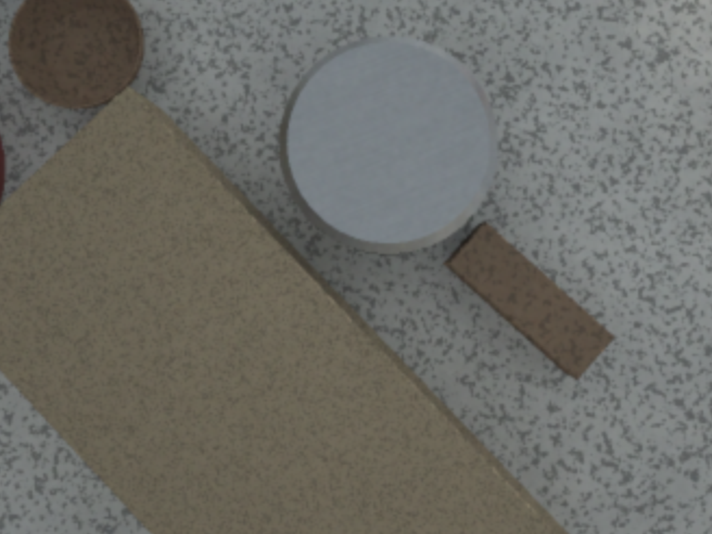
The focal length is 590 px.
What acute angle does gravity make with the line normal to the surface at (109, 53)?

0 degrees

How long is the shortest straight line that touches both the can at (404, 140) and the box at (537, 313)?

0.6 cm

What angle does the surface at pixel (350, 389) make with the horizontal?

0 degrees

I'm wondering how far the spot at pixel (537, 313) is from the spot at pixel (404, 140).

8.7 cm

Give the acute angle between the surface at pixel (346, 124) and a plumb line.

90 degrees

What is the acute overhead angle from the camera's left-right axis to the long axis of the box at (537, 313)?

42 degrees

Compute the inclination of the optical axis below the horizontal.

87 degrees

